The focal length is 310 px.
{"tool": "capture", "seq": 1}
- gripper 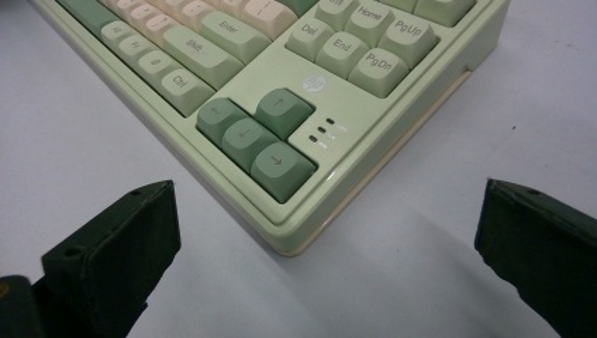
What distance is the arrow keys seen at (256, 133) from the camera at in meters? The camera depth at the arrow keys seen at (256, 133) is 0.116 meters.
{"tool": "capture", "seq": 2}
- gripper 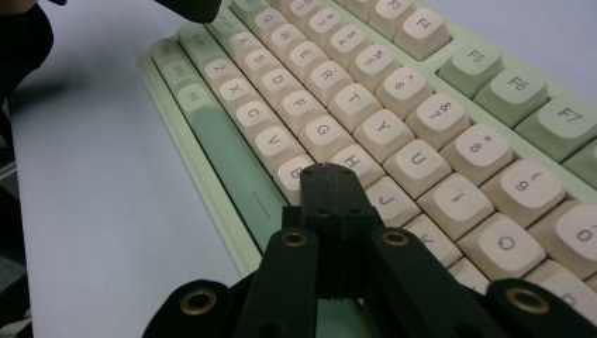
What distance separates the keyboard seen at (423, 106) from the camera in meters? In camera coordinates, the keyboard seen at (423, 106) has a depth of 0.119 meters.
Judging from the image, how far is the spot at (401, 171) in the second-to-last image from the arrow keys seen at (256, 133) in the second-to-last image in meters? The distance separating the spot at (401, 171) in the second-to-last image and the arrow keys seen at (256, 133) in the second-to-last image is roughly 0.063 meters.
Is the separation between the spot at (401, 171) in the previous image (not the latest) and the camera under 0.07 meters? No.
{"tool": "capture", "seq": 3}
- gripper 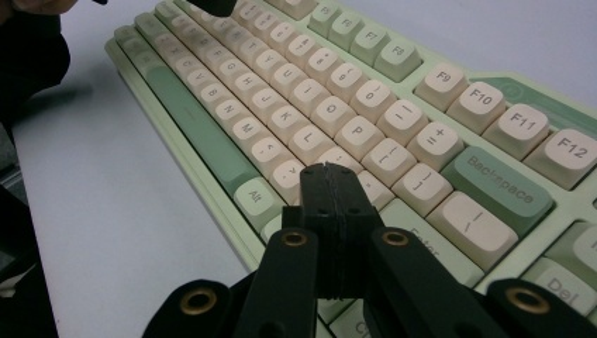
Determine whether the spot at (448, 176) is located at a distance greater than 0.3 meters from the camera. No.
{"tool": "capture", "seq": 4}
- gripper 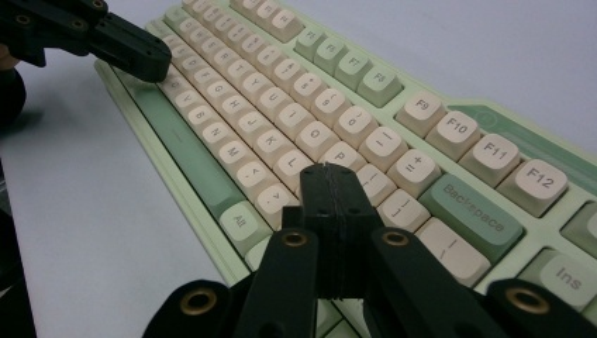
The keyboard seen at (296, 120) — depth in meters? Measured from the camera, the keyboard seen at (296, 120) is 0.165 meters away.
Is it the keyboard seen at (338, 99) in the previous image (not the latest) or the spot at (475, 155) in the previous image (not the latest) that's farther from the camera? Of the keyboard seen at (338, 99) in the previous image (not the latest) and the spot at (475, 155) in the previous image (not the latest), the more remote from the camera is the keyboard seen at (338, 99) in the previous image (not the latest).
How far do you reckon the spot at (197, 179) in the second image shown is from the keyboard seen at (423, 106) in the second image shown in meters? The Euclidean distance from the spot at (197, 179) in the second image shown to the keyboard seen at (423, 106) in the second image shown measures 0.099 meters.
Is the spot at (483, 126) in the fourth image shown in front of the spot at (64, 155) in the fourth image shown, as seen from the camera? Yes.
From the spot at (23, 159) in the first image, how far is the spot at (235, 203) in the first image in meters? The 3D distance between the spot at (23, 159) in the first image and the spot at (235, 203) in the first image comes to 0.146 meters.
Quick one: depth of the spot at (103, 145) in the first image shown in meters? Relative to the camera, the spot at (103, 145) in the first image shown sits at a depth of 0.167 meters.
